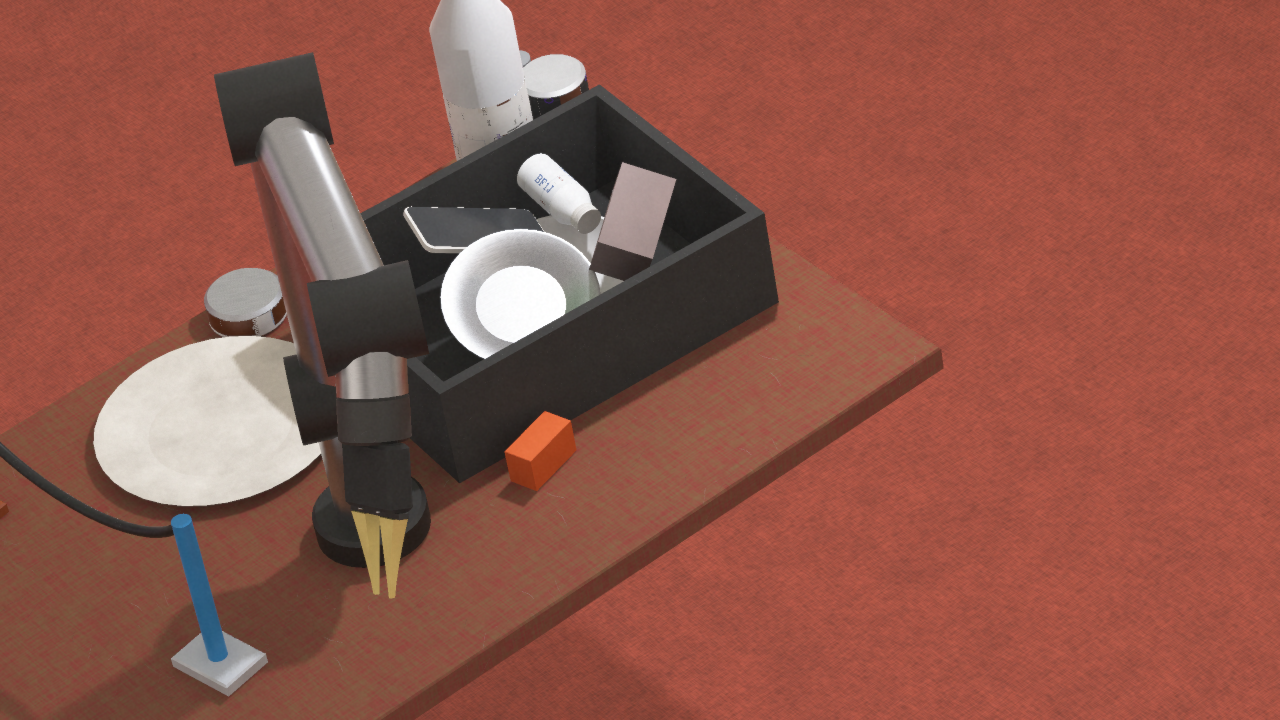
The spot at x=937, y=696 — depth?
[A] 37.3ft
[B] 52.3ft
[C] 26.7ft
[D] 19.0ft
D
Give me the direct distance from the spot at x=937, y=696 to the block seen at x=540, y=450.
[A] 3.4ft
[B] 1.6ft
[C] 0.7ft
A
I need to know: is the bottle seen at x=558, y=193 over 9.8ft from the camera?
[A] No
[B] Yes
B
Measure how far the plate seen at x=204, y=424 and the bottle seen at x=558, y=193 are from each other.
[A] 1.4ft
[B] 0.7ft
A
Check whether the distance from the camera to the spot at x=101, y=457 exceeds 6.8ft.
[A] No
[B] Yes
B
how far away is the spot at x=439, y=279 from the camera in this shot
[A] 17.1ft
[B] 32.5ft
A
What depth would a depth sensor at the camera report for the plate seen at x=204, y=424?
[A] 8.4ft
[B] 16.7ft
B
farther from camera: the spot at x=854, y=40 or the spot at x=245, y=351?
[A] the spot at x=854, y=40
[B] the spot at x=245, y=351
A
